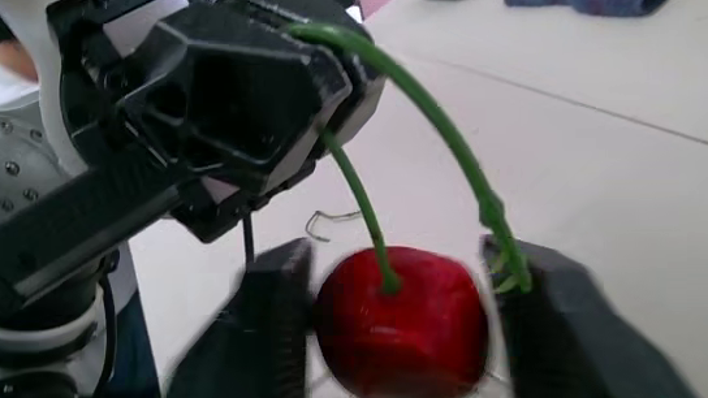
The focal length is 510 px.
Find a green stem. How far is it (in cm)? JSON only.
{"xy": [389, 276], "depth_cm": 8.4}
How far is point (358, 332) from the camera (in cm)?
8.2
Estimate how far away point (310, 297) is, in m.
0.097
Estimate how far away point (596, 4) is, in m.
0.454
